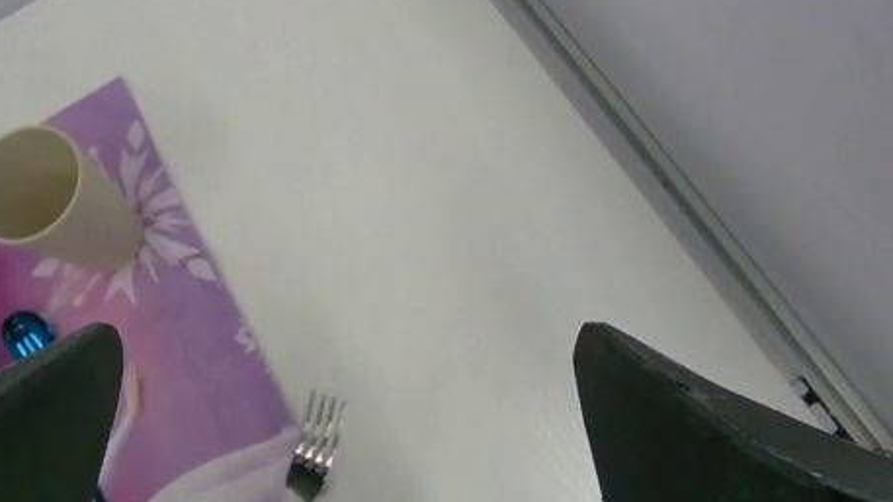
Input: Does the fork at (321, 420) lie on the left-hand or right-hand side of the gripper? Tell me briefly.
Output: In the photo, the fork at (321, 420) is found to the left of the gripper.
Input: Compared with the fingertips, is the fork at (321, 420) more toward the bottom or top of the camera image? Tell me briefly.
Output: The fork at (321, 420) is nearer the bottom of the camera image than the fingertips.
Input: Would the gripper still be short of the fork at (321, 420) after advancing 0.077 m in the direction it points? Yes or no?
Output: Yes.
